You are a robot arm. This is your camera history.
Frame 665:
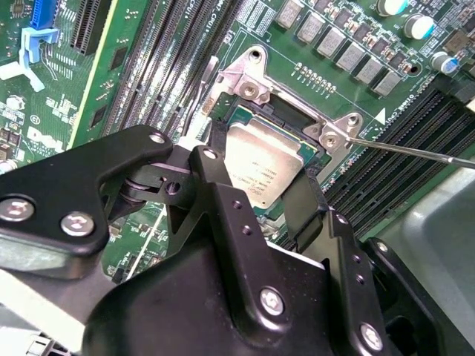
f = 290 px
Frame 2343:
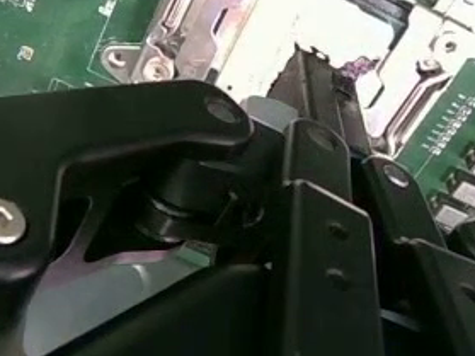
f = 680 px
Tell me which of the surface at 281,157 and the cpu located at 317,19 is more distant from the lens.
the cpu located at 317,19
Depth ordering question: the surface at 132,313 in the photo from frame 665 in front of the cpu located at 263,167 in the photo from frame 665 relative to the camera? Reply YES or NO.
YES
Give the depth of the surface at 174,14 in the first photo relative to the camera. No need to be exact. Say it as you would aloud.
five inches
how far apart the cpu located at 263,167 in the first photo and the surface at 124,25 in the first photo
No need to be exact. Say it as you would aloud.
three inches
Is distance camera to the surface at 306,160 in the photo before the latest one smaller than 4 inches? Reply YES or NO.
NO
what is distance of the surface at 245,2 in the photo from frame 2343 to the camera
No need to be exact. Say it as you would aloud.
seven inches
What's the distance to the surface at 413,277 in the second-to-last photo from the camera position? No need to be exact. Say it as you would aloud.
four inches
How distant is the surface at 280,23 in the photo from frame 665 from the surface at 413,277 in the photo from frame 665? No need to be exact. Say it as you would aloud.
four inches
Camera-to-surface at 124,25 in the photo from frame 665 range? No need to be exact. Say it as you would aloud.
four inches
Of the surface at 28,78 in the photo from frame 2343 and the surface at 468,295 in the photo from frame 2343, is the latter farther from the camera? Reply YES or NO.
NO
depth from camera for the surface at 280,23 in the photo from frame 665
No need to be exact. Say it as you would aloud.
five inches
